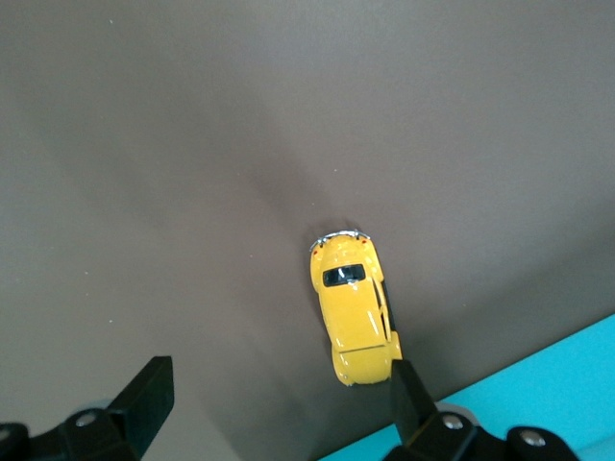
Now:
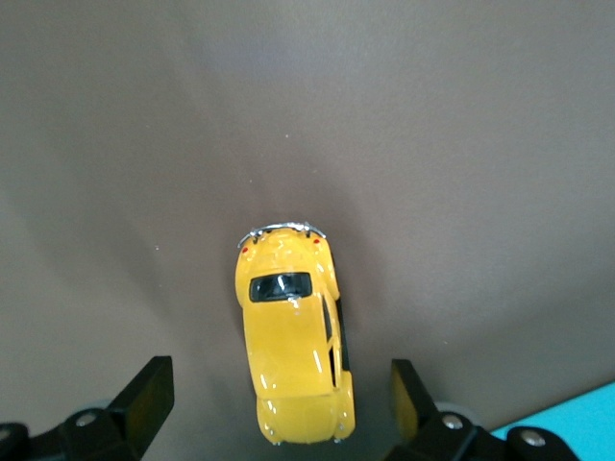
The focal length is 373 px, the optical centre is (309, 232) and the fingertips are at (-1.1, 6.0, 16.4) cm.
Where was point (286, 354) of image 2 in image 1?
[351, 321]
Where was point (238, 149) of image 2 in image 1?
[302, 183]
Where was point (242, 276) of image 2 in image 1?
[316, 270]
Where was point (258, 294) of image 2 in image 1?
[327, 282]
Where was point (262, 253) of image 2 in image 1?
[328, 253]
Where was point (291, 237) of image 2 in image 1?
[346, 241]
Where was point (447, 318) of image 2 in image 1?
[463, 287]
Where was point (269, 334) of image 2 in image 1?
[338, 309]
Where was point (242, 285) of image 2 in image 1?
[316, 277]
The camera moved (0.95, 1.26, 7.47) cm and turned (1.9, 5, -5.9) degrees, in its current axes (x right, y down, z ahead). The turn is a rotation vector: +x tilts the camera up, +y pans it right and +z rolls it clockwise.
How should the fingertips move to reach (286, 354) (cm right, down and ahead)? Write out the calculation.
Same point in image 1: (351, 321)
Lens distortion: small
Corrected for the turn = (351, 321) rotated by (-1.9, -5, 5.9) degrees = (309, 336)
Parallax in x = 309 − 286 = 23 px
Pixels from centre = 309 − 309 = 0 px
Depth = (focal length × move right − pixels from centre × move ahead) / parallax = (373 × 0.95 − 0 × 7.47) / 23 = (354.35 − 0) / 23 = 354.35 / 23 = 15.4 cm
Right of the camera = (x − centre x) × depth / focal length = (286 − 309) × 15.4 / 373 = -0.9 cm
Down from the camera = (y − centre y) × depth / focal length = (354 − 232) × 15.4 / 373 = 5.0 cm
Offset = (right, down, depth) − fingertips = (-0.9, 5.0, 15.4) − (-1.1, 6.0, 16.4) = (0.2, -1.0, -1.0) cm
Would closing now pinch that exact spot? maybe
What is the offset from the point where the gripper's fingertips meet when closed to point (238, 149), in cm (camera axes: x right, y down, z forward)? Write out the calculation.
Same point in image 1: (302, 183)
Lens distortion: small
Corrected for the turn = (302, 183) rotated by (-1.9, -5, 5.9) degrees = (274, 193)
Parallax in y = 193 − 149 = 44 px
Pixels from centre = 193 − 232 = -39 px
Depth = (focal length × move down − pixels from centre × move ahead) / parallax = (373 × 1.26 − (-39) × 7.47) / 44 = (469.98 − (-291.33)) / 44 = 761.31 / 44 = 17.3 cm
Right of the camera = (x − centre x) × depth / focal length = (238 − 309) × 17.3 / 373 = -3.3 cm
Down from the camera = (y − centre y) × depth / focal length = (149 − 232) × 17.3 / 373 = -3.8 cm
Offset = (right, down, depth) − fingertips = (-3.3, -3.8, 17.3) − (-1.1, 6.0, 16.4) = (-2.2, -9.8, 0.9) cm
Would closing now pinch that exact spot? no
